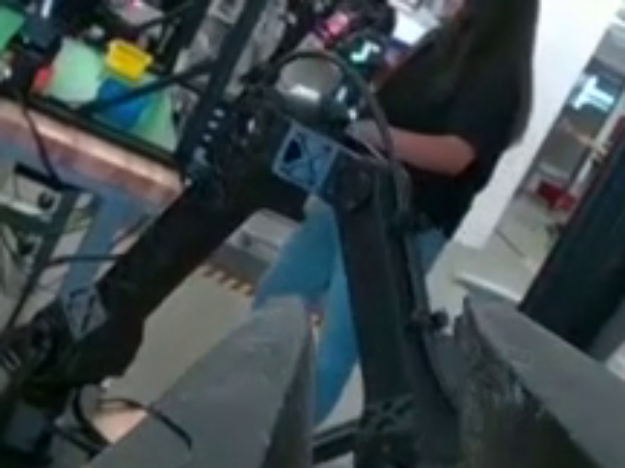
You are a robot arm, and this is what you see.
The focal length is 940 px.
Taking the point at (4,128) as the closer one, how much farther is the point at (13,189)? Round it.
1.3 m.
Distance between the point at (96,82) and the point at (331,105) please
Round it.
1.6 m.
Please determine whether the point at (67,215) is closer to the camera than the point at (53,96).
No.
From this vantage point, how far off is the point at (96,82)? Round it.
2.1 m.
What distance is there between the point at (600,377) and the point at (67,215)? Round it.
2.9 m.
Give me the range from the camera to the point at (331,105). Round it.
0.6 m.
